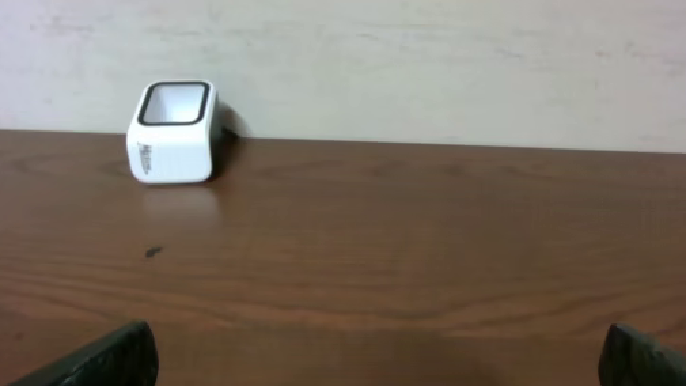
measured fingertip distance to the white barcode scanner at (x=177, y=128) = 0.449 meters
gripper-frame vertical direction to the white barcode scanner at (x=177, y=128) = down
